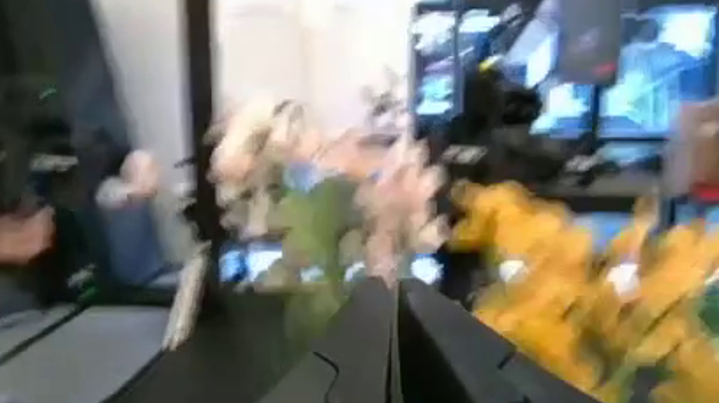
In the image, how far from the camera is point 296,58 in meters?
3.192

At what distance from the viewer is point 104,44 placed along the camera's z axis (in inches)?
130.89

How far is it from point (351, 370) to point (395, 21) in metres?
3.292

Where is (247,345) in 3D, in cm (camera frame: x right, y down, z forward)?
(-14.6, 18.9, 74.2)

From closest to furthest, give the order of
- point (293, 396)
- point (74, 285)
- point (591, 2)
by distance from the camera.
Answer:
point (293, 396) < point (74, 285) < point (591, 2)

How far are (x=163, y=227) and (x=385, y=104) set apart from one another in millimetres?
1598

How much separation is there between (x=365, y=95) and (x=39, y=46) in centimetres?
175.0

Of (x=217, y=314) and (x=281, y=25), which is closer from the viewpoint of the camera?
(x=217, y=314)

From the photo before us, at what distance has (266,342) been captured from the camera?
0.754 m

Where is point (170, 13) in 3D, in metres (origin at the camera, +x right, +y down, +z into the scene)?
(-1.123, -1.115, 3.356)

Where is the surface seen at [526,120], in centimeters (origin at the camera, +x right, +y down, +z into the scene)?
(18.7, -9.1, 64.6)

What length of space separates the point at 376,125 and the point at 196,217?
8.260ft

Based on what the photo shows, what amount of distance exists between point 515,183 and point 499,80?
141mm

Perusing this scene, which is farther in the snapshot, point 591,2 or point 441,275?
point 591,2

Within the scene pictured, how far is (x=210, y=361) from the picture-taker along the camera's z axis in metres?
0.696

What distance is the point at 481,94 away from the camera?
672 millimetres

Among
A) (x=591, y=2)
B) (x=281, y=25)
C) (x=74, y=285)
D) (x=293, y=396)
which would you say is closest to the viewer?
(x=293, y=396)

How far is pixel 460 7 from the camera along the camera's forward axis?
10.960ft

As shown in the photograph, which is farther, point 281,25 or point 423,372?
point 281,25

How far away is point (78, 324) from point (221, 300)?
202 mm

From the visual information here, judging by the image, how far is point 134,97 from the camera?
3.440 metres

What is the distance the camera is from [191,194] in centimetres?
80.8

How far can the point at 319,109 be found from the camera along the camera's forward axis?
10.629 feet
